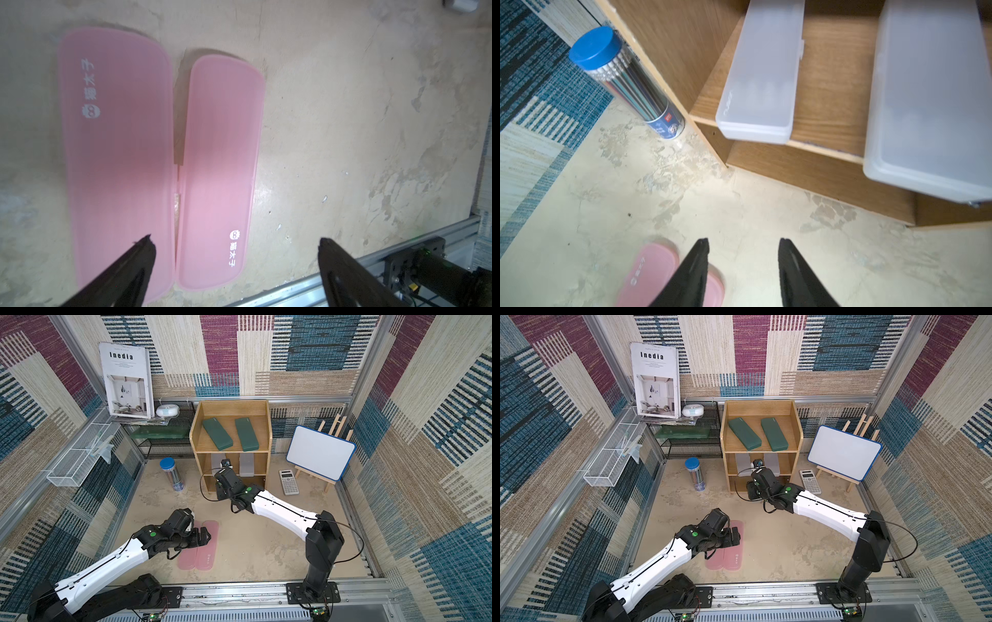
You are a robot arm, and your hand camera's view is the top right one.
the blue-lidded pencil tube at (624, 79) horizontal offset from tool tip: left by 19cm
